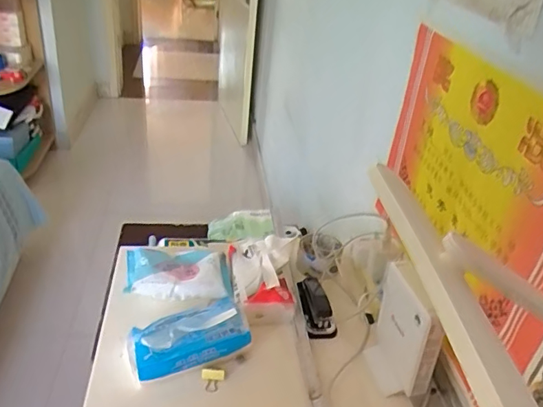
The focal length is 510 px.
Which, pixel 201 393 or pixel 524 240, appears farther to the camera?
pixel 201 393

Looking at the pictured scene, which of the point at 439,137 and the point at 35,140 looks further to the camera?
the point at 35,140

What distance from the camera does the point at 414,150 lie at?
32.21 inches

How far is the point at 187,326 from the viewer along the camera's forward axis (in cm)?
72.7

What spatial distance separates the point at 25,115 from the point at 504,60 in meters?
2.112

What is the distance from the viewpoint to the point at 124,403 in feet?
2.284

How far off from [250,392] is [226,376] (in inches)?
1.75

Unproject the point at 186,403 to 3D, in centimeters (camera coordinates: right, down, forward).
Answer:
(-11.6, 27.2, 69.1)

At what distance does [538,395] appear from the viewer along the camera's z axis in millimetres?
439

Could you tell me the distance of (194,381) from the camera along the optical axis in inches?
27.78

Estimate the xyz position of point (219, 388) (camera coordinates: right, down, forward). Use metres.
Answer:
(-0.073, 0.256, 0.705)

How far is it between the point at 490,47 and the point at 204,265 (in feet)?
1.748

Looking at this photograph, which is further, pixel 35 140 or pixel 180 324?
pixel 35 140

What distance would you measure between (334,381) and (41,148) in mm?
2159

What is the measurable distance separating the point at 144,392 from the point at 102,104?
1952 millimetres

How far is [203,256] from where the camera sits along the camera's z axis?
885mm

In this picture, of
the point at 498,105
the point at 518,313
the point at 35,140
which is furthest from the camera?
the point at 35,140

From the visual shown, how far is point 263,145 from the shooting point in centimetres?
248.0

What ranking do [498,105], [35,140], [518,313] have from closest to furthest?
1. [518,313]
2. [498,105]
3. [35,140]

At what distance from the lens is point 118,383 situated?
71.6 centimetres

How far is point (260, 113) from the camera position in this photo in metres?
2.464

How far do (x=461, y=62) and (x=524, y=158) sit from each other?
188 mm

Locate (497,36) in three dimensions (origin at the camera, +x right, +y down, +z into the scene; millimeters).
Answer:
(267, -197, 610)
